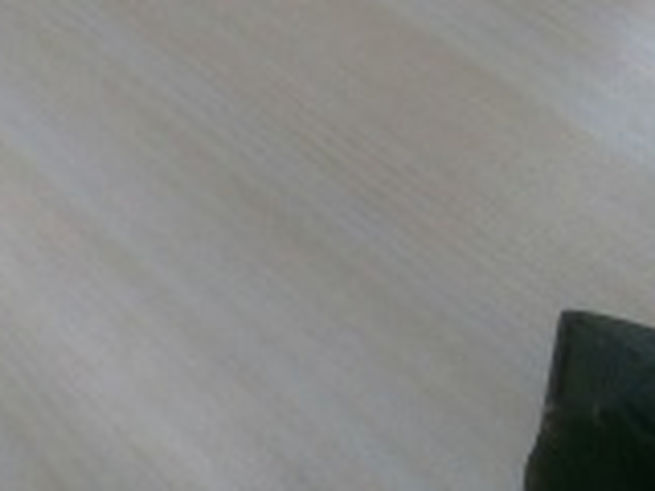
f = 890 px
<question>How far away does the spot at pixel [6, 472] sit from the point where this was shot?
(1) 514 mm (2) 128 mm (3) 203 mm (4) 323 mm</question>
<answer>(2) 128 mm</answer>
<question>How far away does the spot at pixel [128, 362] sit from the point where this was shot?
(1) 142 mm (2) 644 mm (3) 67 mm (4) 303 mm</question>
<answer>(1) 142 mm</answer>
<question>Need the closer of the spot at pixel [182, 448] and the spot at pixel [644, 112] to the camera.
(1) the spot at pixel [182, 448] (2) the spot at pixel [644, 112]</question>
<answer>(1) the spot at pixel [182, 448]</answer>
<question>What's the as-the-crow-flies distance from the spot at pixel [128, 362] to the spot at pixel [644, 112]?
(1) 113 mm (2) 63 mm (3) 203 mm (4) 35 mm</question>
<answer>(1) 113 mm</answer>
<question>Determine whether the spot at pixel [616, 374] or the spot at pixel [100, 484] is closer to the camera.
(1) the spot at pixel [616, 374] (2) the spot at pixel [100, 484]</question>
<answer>(1) the spot at pixel [616, 374]</answer>
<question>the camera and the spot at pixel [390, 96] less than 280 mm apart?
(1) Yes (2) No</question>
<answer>(1) Yes</answer>
